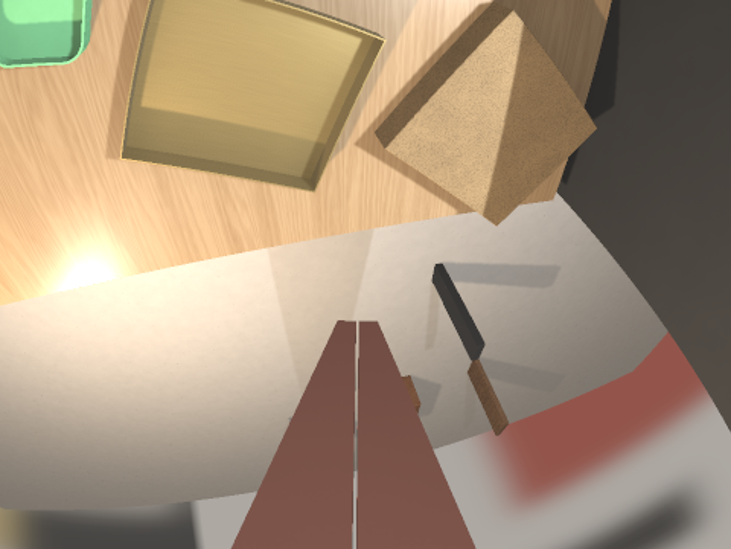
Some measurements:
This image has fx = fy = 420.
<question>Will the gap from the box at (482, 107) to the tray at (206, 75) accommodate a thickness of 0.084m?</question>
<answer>No</answer>
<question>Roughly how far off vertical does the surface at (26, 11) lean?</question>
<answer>Roughly 90°</answer>
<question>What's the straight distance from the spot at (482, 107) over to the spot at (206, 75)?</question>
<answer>Roughly 0.306m</answer>
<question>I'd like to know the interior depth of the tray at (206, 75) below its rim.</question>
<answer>Roughly 0.027m</answer>
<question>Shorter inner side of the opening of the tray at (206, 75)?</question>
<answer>Roughly 0.195m</answer>
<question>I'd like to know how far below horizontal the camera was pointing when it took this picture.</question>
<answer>Roughly 40°</answer>
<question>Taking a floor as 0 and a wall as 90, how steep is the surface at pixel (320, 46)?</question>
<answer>Roughly 0°</answer>
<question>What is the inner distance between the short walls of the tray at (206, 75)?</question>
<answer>Roughly 0.227m</answer>
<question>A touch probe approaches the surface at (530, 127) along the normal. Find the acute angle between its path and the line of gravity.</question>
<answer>Roughly 0°</answer>
